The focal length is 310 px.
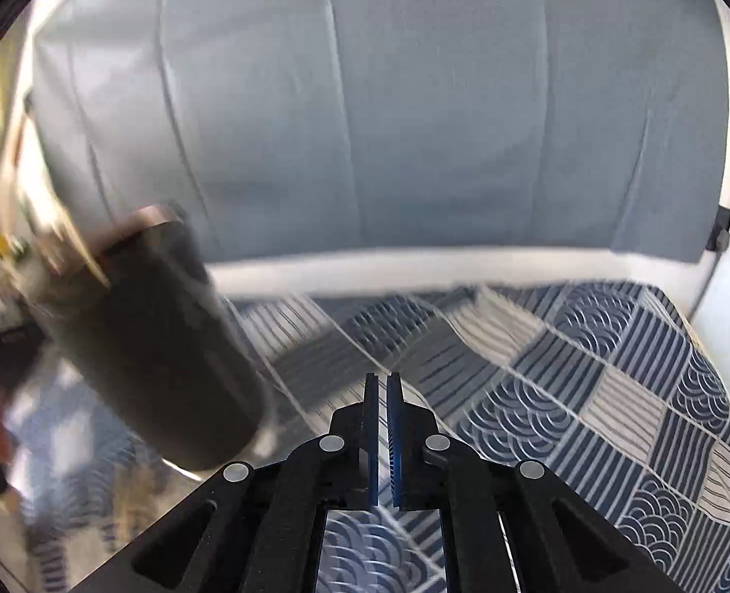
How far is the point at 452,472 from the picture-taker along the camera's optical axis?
62mm

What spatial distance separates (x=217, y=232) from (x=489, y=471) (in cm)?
41.2

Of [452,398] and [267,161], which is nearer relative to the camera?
[452,398]

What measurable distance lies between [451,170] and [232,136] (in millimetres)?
247

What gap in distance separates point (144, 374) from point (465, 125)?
1.095 ft

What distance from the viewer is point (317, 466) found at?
0.217 feet

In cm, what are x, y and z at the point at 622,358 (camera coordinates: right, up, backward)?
(23.7, -5.5, -20.4)

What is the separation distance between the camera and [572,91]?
0.218 meters

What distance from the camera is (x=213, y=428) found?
160 millimetres

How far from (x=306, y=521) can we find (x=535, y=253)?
388mm

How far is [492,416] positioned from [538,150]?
27.7cm

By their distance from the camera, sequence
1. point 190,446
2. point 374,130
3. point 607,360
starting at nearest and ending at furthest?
point 190,446 < point 607,360 < point 374,130

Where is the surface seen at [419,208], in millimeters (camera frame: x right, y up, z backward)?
(61, 100, -335)

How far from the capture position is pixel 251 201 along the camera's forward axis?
34.4cm

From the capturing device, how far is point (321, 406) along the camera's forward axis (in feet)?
0.740

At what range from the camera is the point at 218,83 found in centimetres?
25.0

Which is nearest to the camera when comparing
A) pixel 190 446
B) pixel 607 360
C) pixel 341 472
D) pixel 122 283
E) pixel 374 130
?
pixel 341 472

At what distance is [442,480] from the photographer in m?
0.065

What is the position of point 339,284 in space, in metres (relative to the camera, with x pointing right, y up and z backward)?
(-0.029, 0.014, -0.348)

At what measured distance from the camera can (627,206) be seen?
0.283m

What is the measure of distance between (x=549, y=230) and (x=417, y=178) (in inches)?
7.07

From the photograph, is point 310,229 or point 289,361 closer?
point 289,361

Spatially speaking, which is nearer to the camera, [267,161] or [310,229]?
[267,161]
